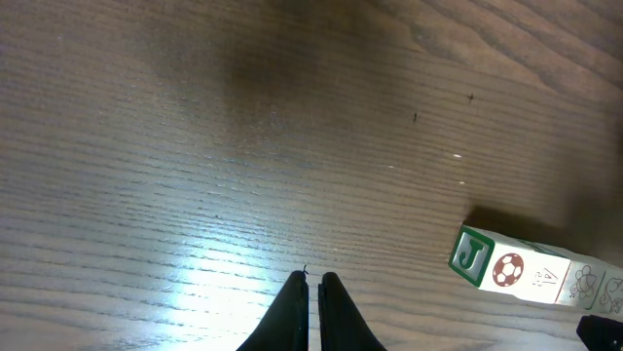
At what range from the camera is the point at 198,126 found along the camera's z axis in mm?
158

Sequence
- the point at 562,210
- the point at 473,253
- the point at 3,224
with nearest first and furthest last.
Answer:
the point at 3,224 < the point at 473,253 < the point at 562,210

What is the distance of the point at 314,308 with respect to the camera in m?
0.191

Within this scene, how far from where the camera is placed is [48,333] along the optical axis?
16.0 cm

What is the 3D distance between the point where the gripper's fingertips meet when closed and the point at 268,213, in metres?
0.083

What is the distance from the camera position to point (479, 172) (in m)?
0.199

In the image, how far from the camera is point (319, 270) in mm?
187

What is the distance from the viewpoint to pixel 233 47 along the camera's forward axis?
15.4cm

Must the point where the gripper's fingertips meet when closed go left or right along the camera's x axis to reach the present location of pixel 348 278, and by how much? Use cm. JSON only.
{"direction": "right", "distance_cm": 2.2}

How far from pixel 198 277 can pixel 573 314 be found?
0.913 ft

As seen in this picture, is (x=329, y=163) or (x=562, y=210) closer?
(x=329, y=163)

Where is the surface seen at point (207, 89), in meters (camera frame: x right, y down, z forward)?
(-0.052, -0.043, 0.155)

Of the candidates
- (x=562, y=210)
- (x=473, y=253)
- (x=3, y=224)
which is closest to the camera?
(x=3, y=224)

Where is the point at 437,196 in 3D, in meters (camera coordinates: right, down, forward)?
(0.076, 0.012, 0.195)

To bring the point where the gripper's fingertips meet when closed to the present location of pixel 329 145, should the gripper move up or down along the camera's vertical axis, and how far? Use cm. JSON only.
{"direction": "up", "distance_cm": 5.0}

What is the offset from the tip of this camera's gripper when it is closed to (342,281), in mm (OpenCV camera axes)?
(18, 30, 96)

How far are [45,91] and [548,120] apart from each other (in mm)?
280

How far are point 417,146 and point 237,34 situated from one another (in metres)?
0.116

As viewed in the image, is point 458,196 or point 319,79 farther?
point 458,196

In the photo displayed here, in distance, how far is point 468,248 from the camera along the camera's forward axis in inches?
7.60

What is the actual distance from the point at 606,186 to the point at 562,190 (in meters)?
0.040

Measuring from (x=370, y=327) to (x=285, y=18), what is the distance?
18.8cm

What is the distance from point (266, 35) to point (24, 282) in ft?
0.556

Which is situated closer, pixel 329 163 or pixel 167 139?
pixel 167 139

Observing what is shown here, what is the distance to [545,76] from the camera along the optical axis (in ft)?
0.645

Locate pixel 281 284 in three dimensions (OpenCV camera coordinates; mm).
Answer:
(-19, 62, 183)

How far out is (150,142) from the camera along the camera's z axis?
15.4 cm
